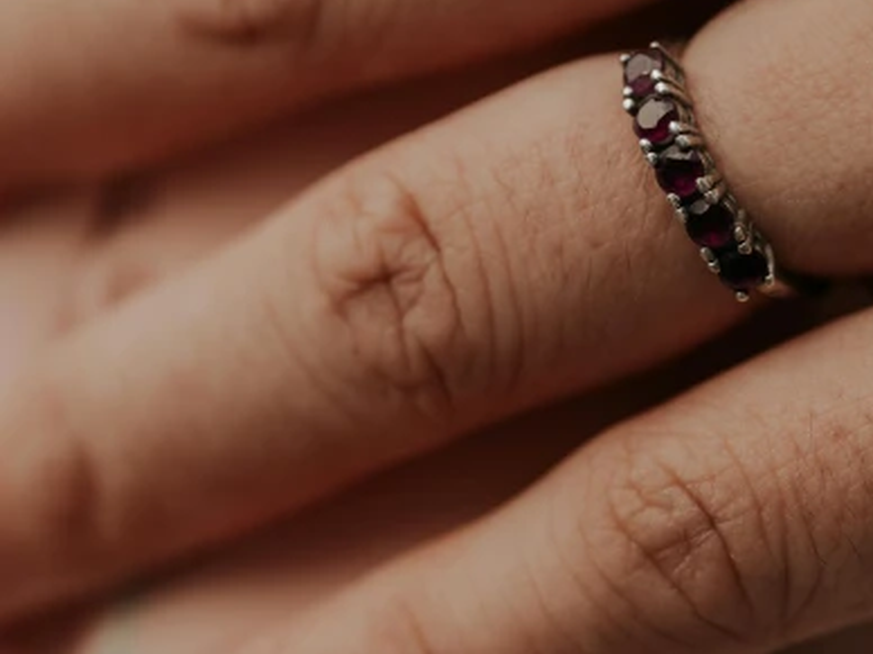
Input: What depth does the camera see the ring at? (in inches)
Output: 5.7in.
